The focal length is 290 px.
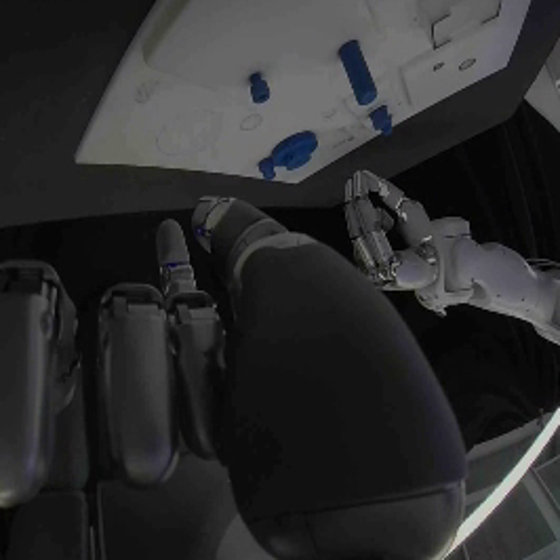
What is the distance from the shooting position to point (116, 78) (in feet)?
0.446

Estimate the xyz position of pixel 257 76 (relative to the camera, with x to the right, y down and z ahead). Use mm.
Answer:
(-12, -109, 172)

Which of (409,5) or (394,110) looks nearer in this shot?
(409,5)

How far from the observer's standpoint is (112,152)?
0.198 meters

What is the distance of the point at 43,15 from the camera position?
81mm

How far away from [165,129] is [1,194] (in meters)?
0.155

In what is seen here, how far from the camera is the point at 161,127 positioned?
0.200 meters

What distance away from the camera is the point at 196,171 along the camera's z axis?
31.6cm

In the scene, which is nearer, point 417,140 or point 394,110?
point 394,110

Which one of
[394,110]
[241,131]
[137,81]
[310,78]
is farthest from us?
[394,110]

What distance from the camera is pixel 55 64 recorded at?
0.353 feet

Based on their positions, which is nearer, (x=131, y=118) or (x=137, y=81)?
(x=137, y=81)

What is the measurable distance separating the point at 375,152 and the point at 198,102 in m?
0.425

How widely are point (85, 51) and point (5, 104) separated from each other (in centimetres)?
5.9

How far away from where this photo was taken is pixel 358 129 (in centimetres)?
37.2

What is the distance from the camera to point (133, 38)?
12.2cm

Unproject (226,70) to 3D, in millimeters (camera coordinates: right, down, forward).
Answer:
(-31, -105, 156)

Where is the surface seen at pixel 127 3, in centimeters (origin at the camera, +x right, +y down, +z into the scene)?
(-7.3, -11.4, 10.3)

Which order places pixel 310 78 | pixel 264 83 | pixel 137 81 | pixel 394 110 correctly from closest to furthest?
pixel 137 81 → pixel 264 83 → pixel 310 78 → pixel 394 110

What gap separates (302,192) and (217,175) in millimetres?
292

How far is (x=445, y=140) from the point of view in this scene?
0.618 m

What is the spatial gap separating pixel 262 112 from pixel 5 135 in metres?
0.212

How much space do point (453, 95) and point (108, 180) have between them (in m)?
0.483
